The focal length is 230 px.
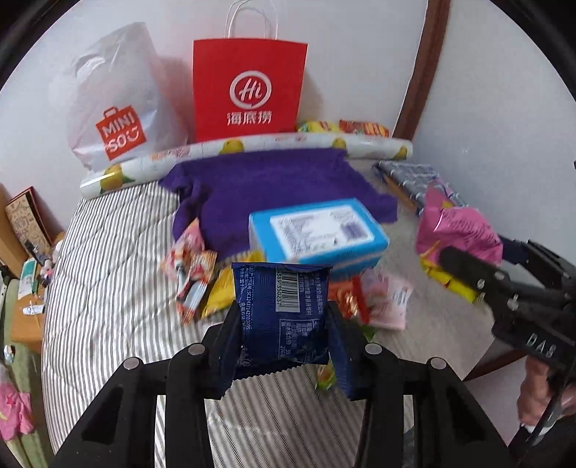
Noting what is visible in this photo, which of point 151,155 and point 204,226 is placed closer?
point 204,226

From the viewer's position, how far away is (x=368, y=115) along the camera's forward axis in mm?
653

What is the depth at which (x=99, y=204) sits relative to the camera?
32.6 centimetres

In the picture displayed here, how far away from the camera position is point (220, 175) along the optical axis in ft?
1.32

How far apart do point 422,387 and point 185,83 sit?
1.981ft

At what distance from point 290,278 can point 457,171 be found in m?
0.75

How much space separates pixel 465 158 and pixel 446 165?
0.09 m

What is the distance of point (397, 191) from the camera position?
457 millimetres

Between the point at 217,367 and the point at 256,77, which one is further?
the point at 256,77

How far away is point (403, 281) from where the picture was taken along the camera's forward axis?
0.29 metres

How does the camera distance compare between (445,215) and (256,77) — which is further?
(256,77)

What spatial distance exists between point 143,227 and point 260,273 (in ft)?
0.94

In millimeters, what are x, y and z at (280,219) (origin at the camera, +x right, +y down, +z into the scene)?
(-8, -16, 259)

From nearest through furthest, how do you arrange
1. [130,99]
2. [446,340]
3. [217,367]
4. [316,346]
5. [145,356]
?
1. [217,367]
2. [316,346]
3. [145,356]
4. [446,340]
5. [130,99]

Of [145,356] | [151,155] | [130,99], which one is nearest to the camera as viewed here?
[145,356]

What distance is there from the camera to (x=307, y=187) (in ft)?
1.36

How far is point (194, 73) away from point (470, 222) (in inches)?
18.15

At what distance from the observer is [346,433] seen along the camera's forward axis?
150mm

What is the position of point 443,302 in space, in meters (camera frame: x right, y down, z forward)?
(0.242, 0.100, 0.274)

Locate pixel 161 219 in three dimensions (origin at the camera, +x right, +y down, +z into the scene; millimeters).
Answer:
(-202, -25, 320)

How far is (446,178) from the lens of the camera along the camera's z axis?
1.996 feet

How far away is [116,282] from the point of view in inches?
9.07

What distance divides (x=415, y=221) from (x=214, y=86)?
476mm
